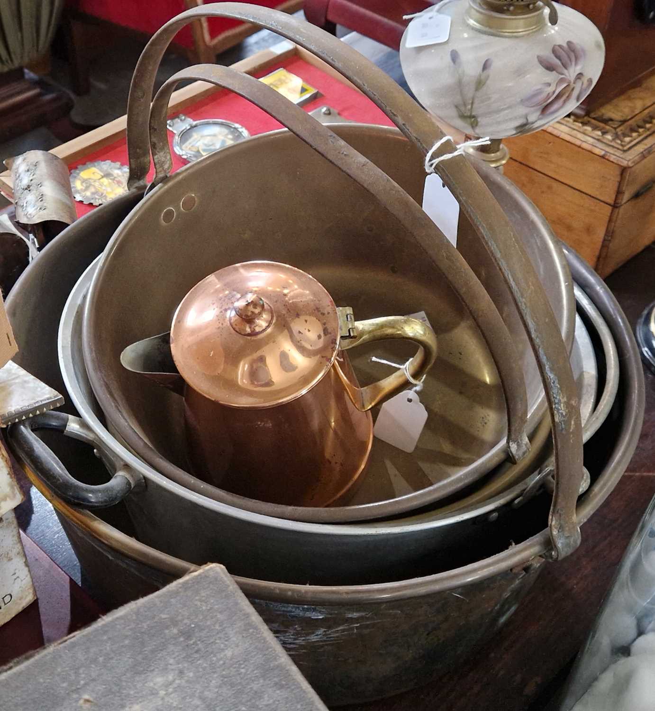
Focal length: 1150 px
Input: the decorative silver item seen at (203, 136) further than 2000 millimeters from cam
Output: nope
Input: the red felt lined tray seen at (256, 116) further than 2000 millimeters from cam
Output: nope
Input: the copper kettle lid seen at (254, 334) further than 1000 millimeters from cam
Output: nope
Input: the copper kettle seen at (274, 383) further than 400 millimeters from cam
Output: yep
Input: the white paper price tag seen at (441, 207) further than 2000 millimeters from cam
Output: nope
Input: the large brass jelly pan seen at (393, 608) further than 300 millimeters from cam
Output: yep
